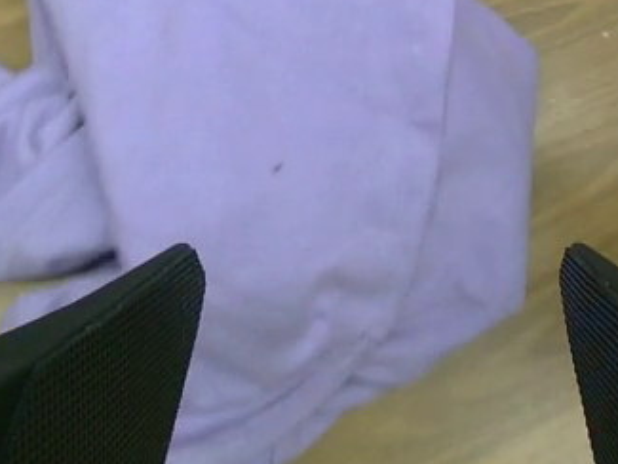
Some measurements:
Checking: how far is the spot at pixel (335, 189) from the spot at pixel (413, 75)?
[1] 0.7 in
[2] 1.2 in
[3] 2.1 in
3
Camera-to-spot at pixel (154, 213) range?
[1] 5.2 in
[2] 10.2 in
2
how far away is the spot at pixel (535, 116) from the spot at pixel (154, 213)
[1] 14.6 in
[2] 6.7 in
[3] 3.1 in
2
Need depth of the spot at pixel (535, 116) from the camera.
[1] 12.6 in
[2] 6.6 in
1
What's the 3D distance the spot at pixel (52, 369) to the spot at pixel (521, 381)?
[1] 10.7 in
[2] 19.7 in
1
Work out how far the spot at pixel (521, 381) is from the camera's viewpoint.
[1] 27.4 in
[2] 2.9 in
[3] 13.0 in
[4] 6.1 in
3
